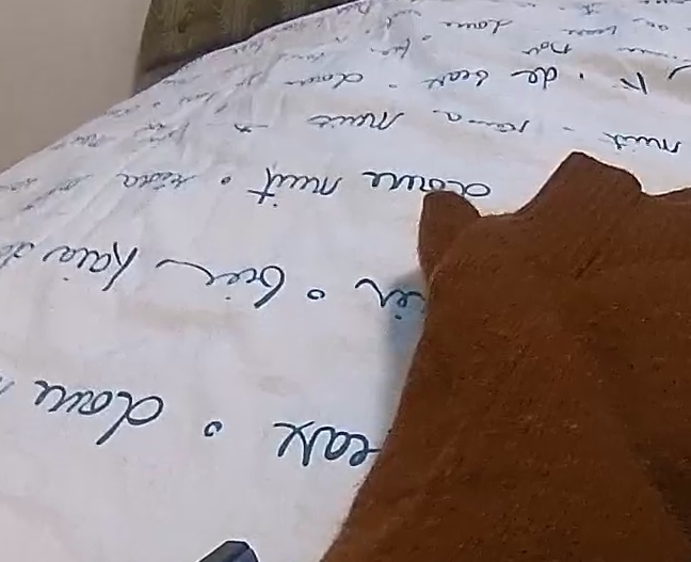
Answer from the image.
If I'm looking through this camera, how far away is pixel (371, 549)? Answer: 13.5 centimeters
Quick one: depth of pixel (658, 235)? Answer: 23.3 centimeters
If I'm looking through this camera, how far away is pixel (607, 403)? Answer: 16.1 centimeters
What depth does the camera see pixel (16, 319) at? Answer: 26.1 centimeters
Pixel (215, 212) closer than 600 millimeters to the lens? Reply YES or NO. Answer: YES
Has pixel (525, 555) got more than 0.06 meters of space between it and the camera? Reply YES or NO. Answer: YES
